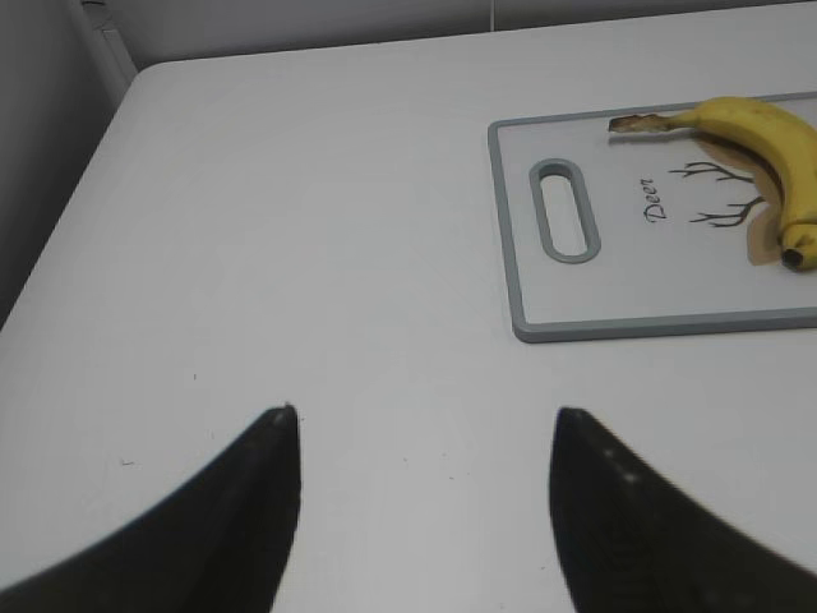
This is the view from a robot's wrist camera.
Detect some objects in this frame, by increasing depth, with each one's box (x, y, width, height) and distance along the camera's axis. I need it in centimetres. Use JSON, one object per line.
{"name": "gray cutting board", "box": [489, 105, 328, 237], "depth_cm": 42.8}
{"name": "yellow banana", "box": [609, 97, 208, 174], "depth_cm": 44.7}

